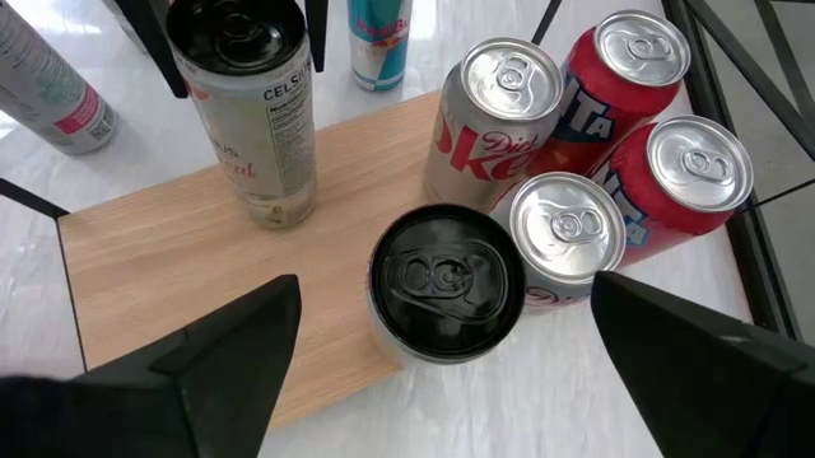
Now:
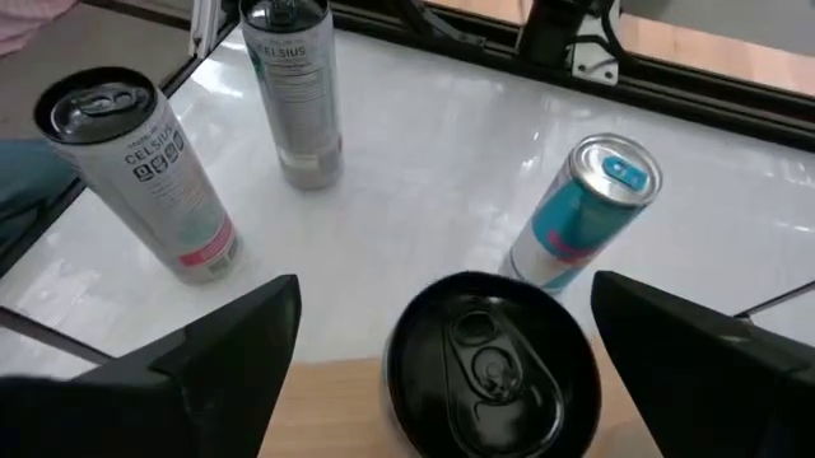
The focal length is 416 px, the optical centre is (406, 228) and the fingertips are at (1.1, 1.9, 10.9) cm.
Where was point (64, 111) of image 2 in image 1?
out of view
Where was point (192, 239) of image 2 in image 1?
[61, 101]
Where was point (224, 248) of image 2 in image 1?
[98, 114]
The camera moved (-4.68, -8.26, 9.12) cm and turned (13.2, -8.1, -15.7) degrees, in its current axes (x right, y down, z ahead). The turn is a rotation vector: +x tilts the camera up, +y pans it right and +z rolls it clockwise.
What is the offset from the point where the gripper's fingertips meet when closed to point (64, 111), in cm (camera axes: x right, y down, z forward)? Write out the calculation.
Same point in image 1: out of view, so can't triangulate
Depth by eye ≈ 19.6 cm
Right of the camera ≈ -16.4 cm
Down from the camera ≈ -5.6 cm
From the fingertips = (right, down, depth) - fingertips = (-16.4, -5.6, 19.6) - (1.1, 1.9, 10.9) = (-17.5, -7.5, 8.7) cm
If I closed now, would that point be between the fingertips? no
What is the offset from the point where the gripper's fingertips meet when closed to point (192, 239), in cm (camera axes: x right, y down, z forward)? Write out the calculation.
Same point in image 1: (61, 101)
Lens distortion: small
With the camera's turn undone = (61, 101) rotated by (-13.2, 8.1, 15.7) degrees = (193, 139)
Shift in y = 139 - 239 = -100 px
Pixels from centre = 139 - 228 = -89 px
Depth = (focal length * move down - pixels from centre * move ahead) / shift = (416 * (-8.26) - (-89) * 9.12) / (-100) = (-3436.16 - (-811.68)) / (-100) = -2624.48 / (-100) = 26.2 cm
Right of the camera = (x - centre x) * depth / focal length = (192 - 406) * 26.2 / 416 = -13.5 cm
Down from the camera = (y - centre y) * depth / focal length = (239 - 228) * 26.2 / 416 = 0.7 cm
From the fingertips = (right, down, depth) - fingertips = (-13.5, 0.7, 26.2) - (1.1, 1.9, 10.9) = (-14.6, -1.2, 15.3) cm
If I closed now, would that point be between the fingertips? no
